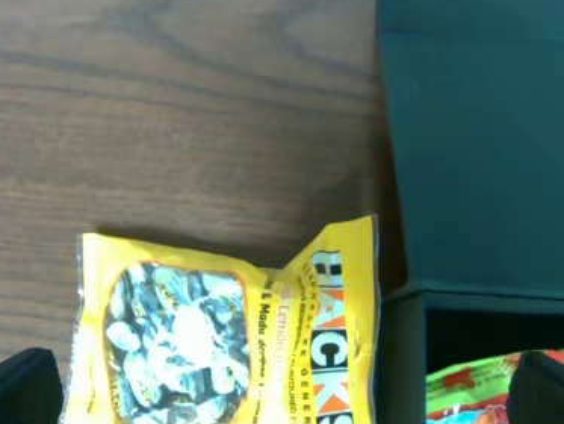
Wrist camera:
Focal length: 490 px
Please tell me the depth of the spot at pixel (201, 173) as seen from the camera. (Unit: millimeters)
About 284 mm
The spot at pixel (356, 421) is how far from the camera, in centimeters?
About 21.9 cm
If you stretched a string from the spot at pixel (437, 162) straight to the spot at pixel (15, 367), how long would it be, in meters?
About 0.191 m
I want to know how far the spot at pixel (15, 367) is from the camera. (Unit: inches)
About 3.3 in
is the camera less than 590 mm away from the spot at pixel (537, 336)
Yes
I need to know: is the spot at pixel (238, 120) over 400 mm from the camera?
No
